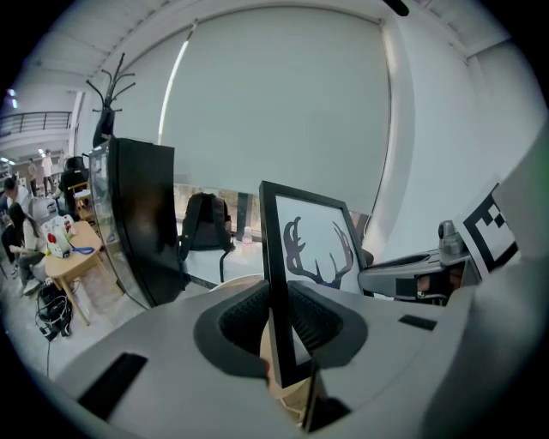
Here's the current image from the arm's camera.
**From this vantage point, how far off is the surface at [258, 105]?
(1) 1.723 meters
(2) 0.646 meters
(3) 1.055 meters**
2

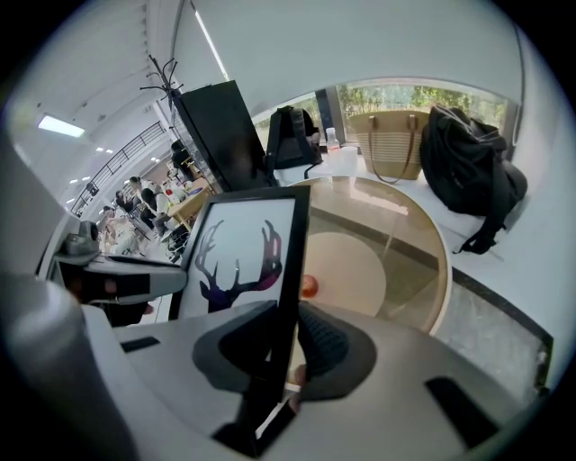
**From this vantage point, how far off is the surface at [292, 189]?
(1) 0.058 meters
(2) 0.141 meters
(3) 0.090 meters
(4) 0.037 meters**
2

